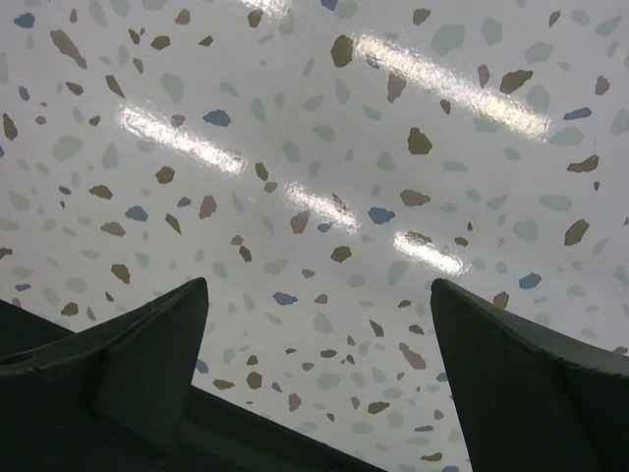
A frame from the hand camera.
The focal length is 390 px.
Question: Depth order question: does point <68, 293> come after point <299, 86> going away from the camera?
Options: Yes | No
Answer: Yes

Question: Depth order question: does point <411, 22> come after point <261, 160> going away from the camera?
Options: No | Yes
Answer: No

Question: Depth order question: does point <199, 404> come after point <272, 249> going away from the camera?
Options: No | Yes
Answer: Yes

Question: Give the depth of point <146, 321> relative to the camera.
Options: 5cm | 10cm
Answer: 10cm

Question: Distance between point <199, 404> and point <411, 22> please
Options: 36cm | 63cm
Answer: 36cm

